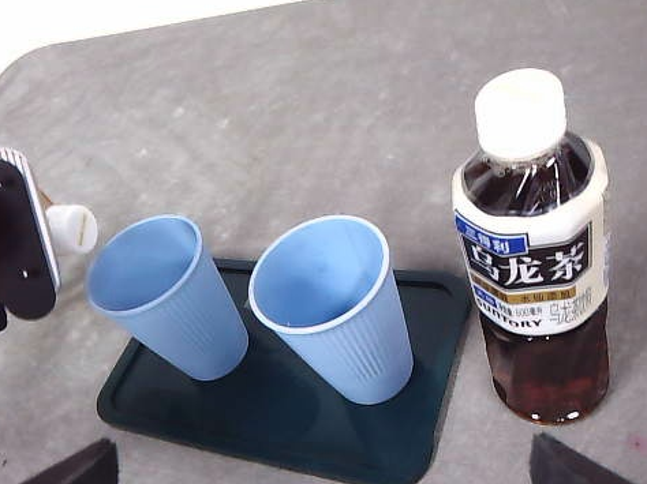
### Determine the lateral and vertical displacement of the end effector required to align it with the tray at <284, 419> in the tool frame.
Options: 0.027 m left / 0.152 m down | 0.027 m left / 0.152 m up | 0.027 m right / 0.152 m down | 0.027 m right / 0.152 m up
0.027 m left / 0.152 m down

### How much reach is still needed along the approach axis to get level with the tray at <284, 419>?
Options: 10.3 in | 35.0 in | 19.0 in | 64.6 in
10.3 in

